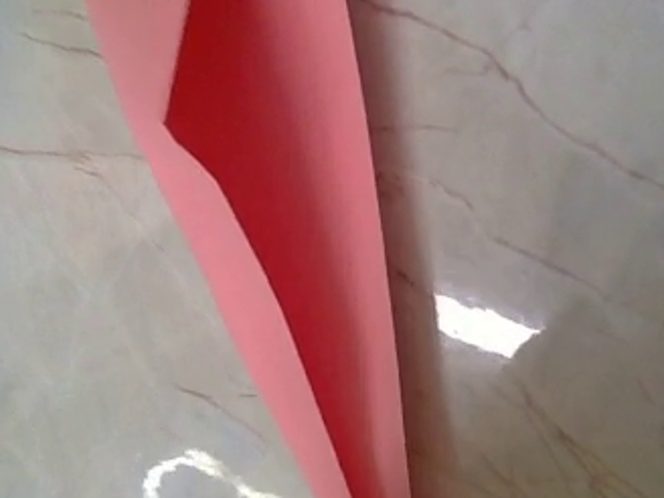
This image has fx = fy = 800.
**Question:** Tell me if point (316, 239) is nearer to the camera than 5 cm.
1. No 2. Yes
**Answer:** 1. No

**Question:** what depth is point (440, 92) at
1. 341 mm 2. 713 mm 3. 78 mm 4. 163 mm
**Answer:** 3. 78 mm

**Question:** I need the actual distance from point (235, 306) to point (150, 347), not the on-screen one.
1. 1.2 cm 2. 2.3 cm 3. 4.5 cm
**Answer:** 2. 2.3 cm

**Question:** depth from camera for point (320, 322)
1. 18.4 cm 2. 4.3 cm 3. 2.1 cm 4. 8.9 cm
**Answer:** 4. 8.9 cm

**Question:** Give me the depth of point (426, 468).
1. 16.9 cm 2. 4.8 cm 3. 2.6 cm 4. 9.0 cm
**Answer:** 4. 9.0 cm

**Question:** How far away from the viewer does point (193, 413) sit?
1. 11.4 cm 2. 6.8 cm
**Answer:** 1. 11.4 cm

